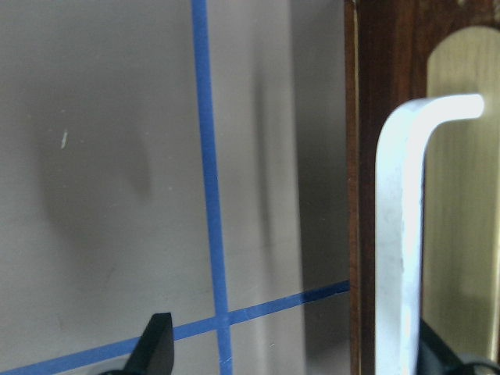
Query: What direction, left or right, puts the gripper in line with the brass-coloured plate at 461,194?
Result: right
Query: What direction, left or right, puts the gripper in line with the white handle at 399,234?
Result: right
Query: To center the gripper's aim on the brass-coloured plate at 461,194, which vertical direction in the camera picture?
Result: up
